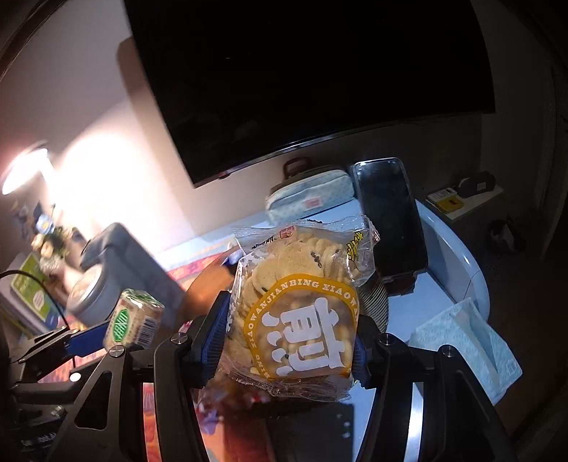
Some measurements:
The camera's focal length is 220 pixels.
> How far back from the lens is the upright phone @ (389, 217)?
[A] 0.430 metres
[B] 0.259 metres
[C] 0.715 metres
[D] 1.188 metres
B
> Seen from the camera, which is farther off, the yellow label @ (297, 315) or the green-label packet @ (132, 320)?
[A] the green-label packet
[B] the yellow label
A
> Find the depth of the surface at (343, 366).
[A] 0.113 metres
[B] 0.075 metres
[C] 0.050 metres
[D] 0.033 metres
B
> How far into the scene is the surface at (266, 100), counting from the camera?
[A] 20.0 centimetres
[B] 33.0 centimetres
B
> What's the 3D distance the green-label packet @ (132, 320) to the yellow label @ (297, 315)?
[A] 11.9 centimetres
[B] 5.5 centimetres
A
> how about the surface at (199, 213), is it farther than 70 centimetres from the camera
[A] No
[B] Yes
A
